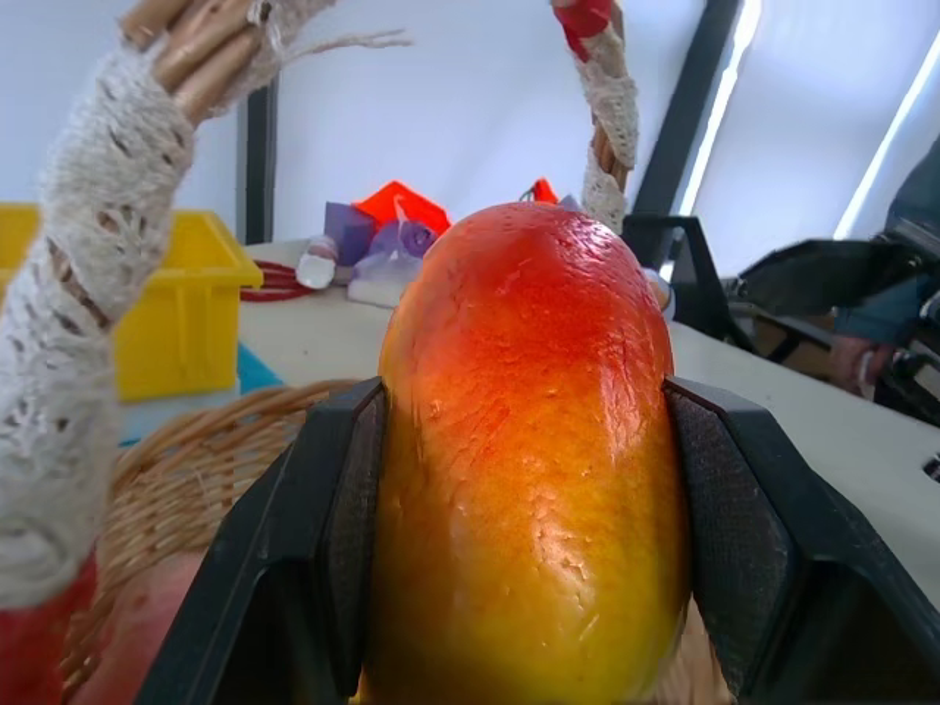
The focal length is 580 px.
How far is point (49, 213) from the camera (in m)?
0.081
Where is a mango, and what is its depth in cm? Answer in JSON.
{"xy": [530, 561], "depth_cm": 7.1}
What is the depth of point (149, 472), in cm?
18.9
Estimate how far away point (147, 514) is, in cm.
18.7
